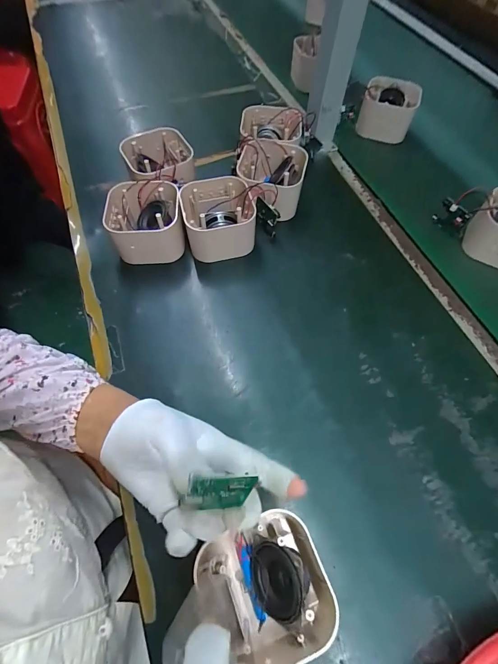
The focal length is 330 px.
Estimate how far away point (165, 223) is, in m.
0.403
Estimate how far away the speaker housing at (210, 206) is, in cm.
43.8
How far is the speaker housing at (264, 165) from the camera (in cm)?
46.6
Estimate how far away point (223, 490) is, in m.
0.209
